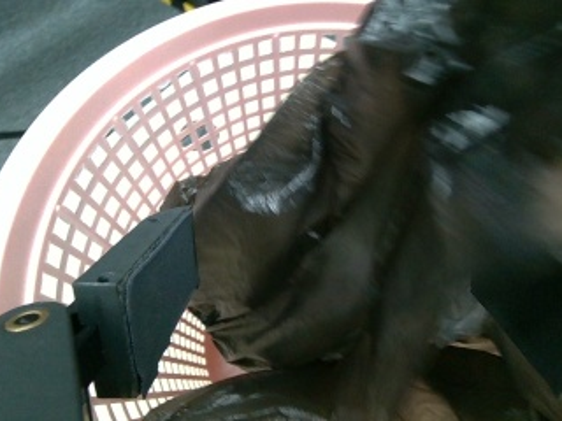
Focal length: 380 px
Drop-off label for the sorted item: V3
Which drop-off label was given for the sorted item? The drop-off label given is V3.
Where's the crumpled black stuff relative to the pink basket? Mostly inside the basket
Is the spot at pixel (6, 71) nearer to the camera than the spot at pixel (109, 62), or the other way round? the spot at pixel (109, 62)
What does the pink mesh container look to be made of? Plastic
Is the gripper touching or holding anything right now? The left jaw looks to be up against the dark, shiny bag-like material between the jaws, but I can't tell if it's gripped.
